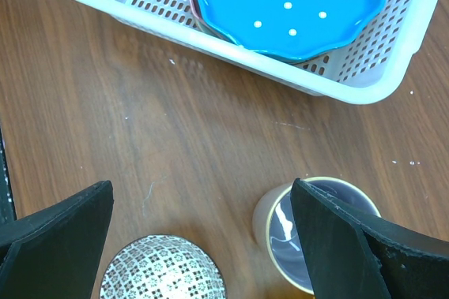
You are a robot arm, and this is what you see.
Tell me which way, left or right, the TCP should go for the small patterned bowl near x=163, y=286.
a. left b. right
a. left
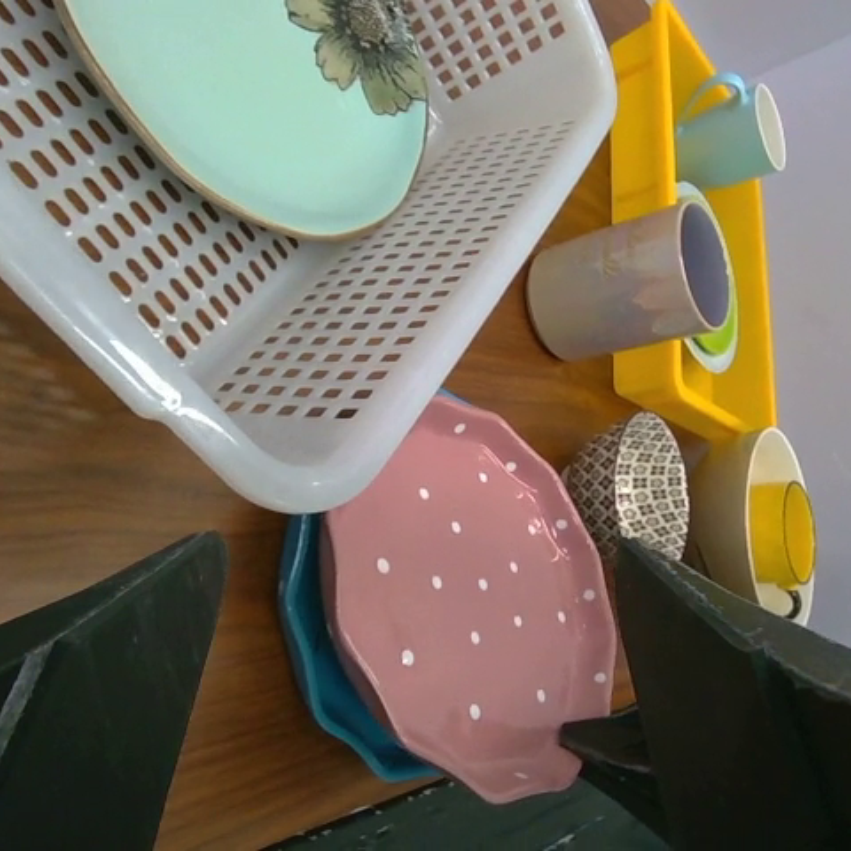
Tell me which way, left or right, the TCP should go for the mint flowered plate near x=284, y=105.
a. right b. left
b. left
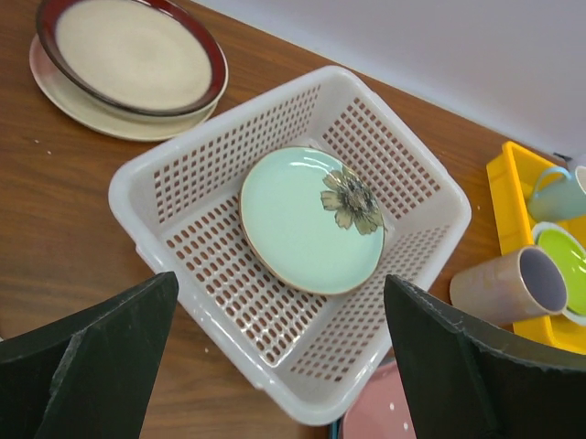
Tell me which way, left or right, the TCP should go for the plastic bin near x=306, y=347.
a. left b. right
b. right
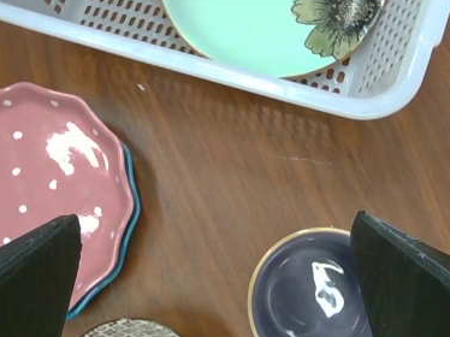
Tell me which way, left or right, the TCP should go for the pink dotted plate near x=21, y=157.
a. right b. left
b. left
